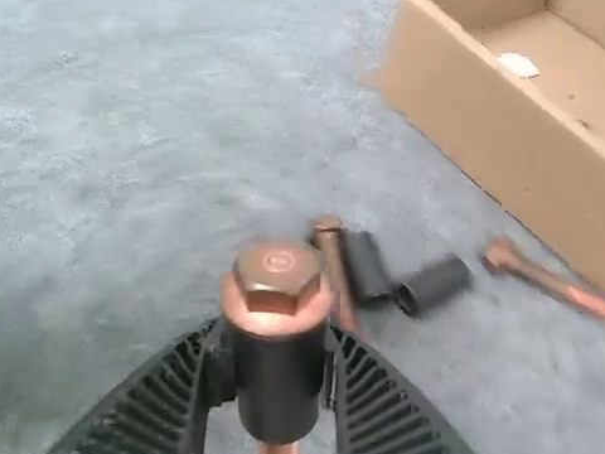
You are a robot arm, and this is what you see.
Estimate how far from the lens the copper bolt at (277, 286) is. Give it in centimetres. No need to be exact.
It's roughly 11 centimetres from the lens.
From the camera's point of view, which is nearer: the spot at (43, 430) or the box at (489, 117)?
The spot at (43, 430) is in front.
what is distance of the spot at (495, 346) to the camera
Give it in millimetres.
About 268 millimetres.
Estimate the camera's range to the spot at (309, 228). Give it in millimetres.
It's roughly 284 millimetres from the lens.
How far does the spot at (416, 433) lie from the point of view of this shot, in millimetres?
It's about 92 millimetres away.
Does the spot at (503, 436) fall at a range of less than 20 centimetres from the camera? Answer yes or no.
no
